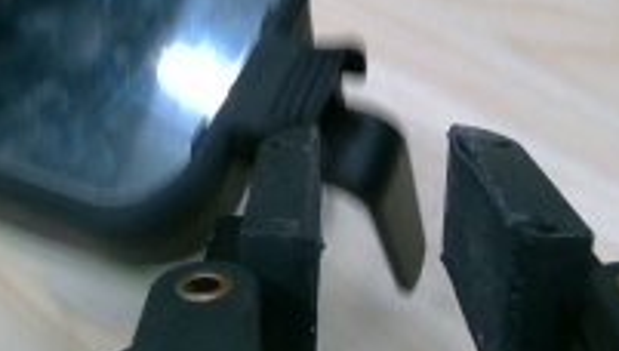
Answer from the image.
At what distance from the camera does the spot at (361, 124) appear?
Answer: 11 centimeters
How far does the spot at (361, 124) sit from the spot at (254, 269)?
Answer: 5 centimeters
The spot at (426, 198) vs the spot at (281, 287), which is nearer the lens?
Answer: the spot at (281, 287)
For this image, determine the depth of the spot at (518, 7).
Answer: 24 centimeters
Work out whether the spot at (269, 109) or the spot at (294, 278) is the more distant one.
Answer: the spot at (269, 109)
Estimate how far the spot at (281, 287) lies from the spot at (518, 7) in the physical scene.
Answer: 20 centimeters
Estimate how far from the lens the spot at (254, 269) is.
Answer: 7 centimeters
